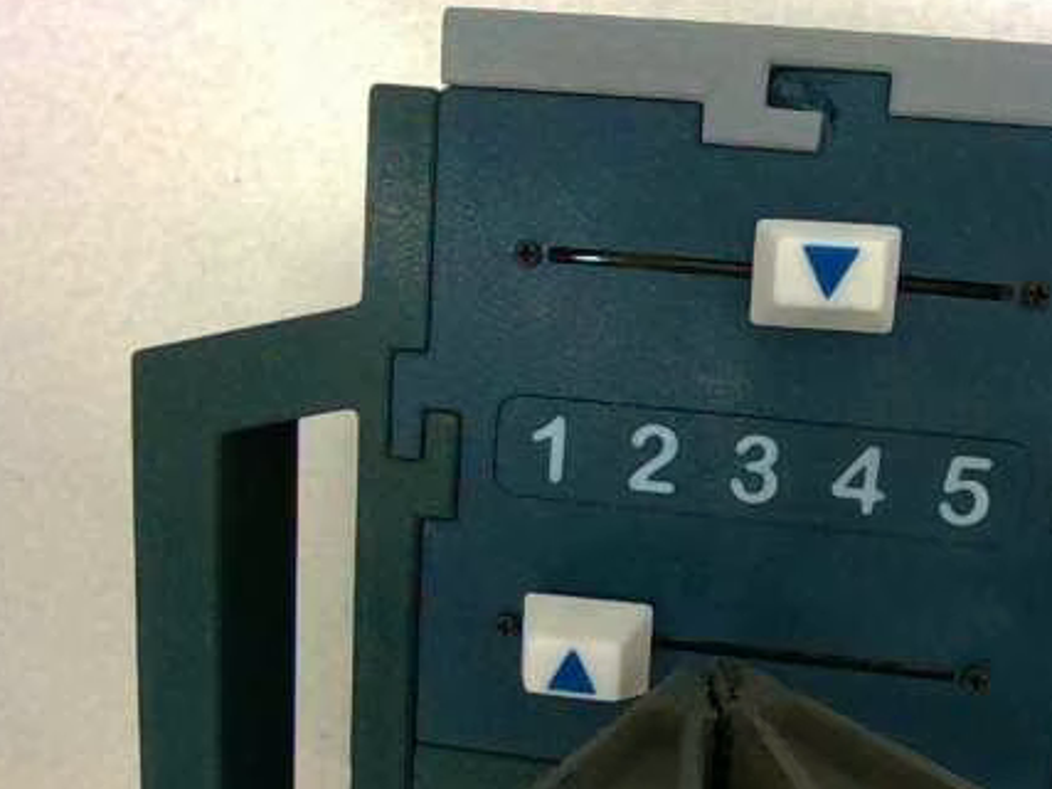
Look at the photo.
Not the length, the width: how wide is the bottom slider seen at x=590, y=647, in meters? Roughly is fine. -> 0.02
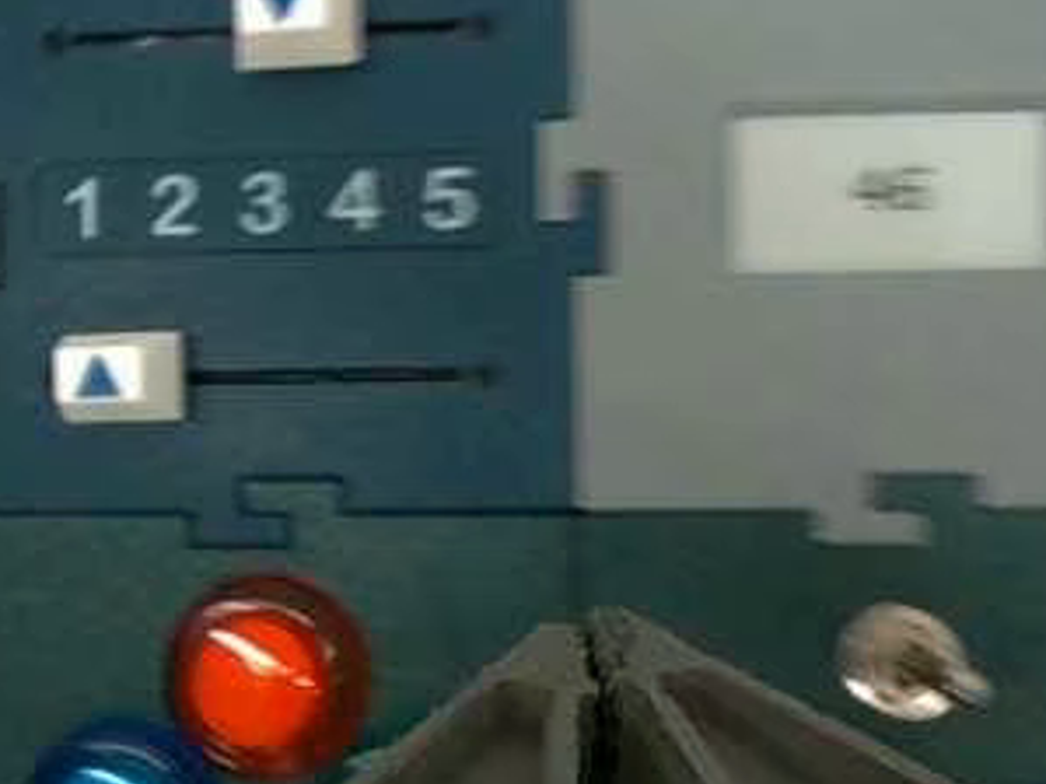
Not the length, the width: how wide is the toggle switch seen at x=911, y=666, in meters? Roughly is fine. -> 0.02
